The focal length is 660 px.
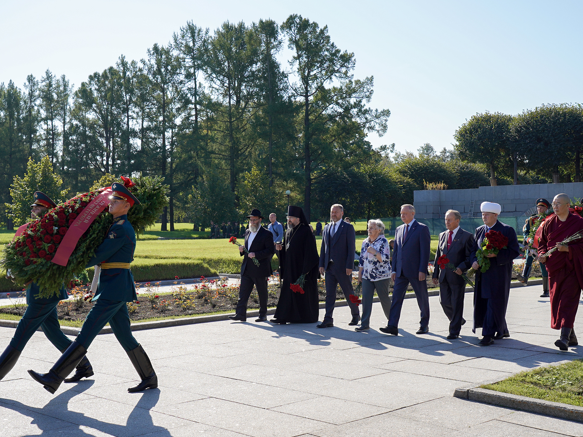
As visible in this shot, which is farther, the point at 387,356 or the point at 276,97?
the point at 276,97

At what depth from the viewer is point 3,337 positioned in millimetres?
9508

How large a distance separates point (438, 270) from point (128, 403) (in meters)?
5.26

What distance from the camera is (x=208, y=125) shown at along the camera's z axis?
58178mm

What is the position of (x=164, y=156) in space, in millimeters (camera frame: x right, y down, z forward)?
(-12160, -5955, 63001)

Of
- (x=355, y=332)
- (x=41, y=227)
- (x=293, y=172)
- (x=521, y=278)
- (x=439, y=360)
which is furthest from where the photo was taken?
(x=293, y=172)

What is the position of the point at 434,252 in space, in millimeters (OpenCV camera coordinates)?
(5627, 1356, 26245)

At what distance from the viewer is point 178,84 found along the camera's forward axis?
6069cm

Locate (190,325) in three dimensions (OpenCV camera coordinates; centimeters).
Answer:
(-162, 173, 1059)

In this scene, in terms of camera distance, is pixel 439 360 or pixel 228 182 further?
pixel 228 182

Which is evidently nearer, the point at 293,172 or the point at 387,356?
the point at 387,356

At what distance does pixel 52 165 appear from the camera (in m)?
66.2

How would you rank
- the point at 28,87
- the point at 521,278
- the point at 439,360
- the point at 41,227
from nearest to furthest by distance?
the point at 41,227 < the point at 439,360 < the point at 521,278 < the point at 28,87

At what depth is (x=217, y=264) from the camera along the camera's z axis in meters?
21.6

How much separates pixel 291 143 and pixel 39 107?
1304 inches

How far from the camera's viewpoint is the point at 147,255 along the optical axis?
23.6 meters

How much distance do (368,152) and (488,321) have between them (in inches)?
1977

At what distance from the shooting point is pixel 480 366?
7.30 metres

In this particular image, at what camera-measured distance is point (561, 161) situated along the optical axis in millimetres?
55859

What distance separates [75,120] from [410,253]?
65.0m

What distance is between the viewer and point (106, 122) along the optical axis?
6603cm

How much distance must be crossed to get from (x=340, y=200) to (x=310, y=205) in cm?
289

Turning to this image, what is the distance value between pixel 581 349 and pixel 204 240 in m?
32.9
